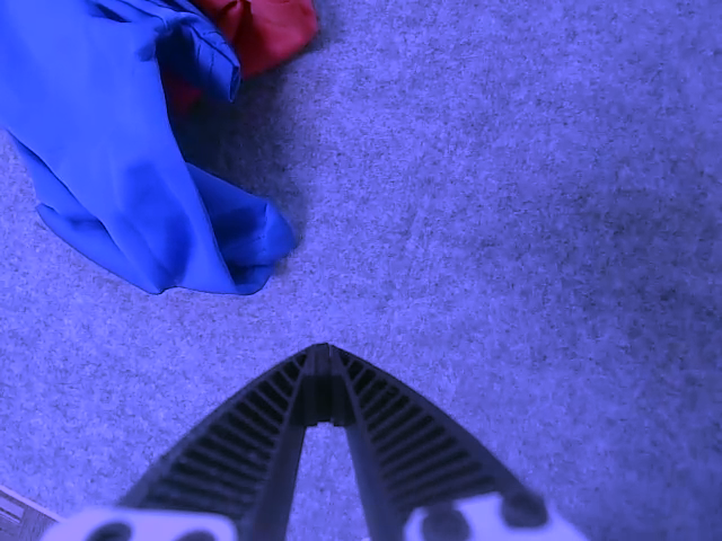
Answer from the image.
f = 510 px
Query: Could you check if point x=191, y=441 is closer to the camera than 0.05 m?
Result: no
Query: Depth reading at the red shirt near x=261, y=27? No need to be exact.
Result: 0.26 m
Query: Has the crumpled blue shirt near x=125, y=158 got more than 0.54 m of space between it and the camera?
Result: no
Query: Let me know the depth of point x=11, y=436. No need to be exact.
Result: 0.31 m
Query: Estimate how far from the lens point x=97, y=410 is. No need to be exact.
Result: 0.31 m
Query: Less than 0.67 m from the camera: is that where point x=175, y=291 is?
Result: yes
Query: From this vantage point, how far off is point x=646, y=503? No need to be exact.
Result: 0.26 m
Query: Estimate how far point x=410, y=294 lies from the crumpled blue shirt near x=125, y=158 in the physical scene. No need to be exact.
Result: 0.15 m
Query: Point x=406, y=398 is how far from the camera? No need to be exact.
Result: 0.11 m
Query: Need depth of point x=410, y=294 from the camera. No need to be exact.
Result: 0.28 m
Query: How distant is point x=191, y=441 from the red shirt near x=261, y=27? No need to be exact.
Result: 0.23 m
